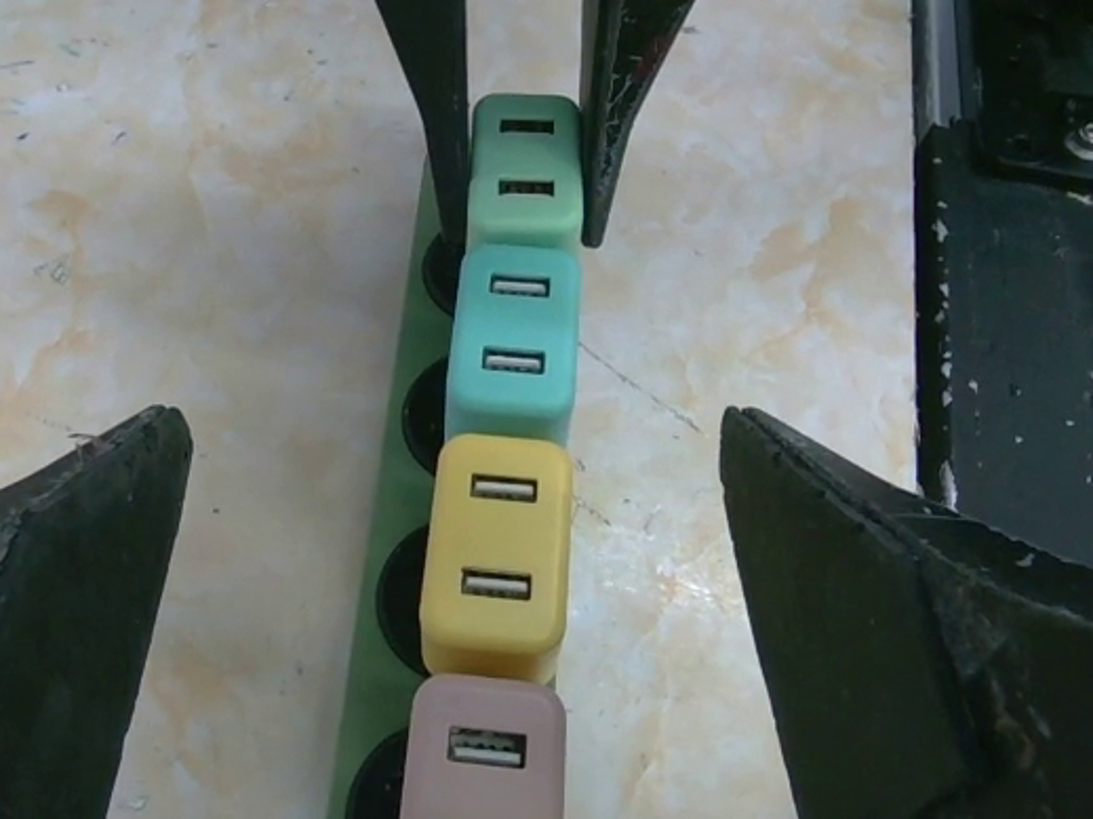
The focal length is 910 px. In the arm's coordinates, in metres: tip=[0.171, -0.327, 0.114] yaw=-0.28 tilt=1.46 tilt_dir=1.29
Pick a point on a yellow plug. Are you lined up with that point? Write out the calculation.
Yellow plug: pixel (500, 512)
Spot straight below the gripper: (454, 493)
Offset right in the picture ≈ 0.008 m
Offset up in the picture ≈ -0.004 m
Picture right, in the arm's axes = (cos(yaw), sin(yaw)) = (cos(-0.28), sin(-0.28)) = (0.961, -0.276)
Picture up, in the arm's axes = (-sin(yaw), cos(yaw)) = (0.276, 0.961)
Move = offset right × picture right + offset up × picture up = 0.008 × (0.961, -0.276) + (-0.004) × (0.276, 0.961) = (0.007, -0.006) m
Target = tip + move = (0.171, -0.327) + (0.007, -0.006) = (0.178, -0.333) m
Distance to move = √(0.007² + (-0.006)²) = 0.009 m
Lined up (within 0.02 m)? 0.009 < 0.02, so yes
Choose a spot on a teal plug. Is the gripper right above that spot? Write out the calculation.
Teal plug: pixel (512, 346)
Spot straight below the gripper: (454, 493)
Offset right in the picture ≈ 0.012 m
Offset up in the picture ≈ 0.031 m
Picture right, in the arm's axes = (cos(yaw), sin(yaw)) = (cos(-0.28), sin(-0.28)) = (0.961, -0.276)
Picture up, in the arm's axes = (-sin(yaw), cos(yaw)) = (0.276, 0.961)
Move = offset right × picture right + offset up × picture up = 0.012 × (0.961, -0.276) + 0.031 × (0.276, 0.961) = (0.020, 0.026) m
Target = tip + move = (0.171, -0.327) + (0.020, 0.026) = (0.191, -0.301) m
Distance to move = √(0.020² + 0.026²) = 0.033 m
Lined up (within 0.02 m)? 0.033 ≥ 0.02, so no
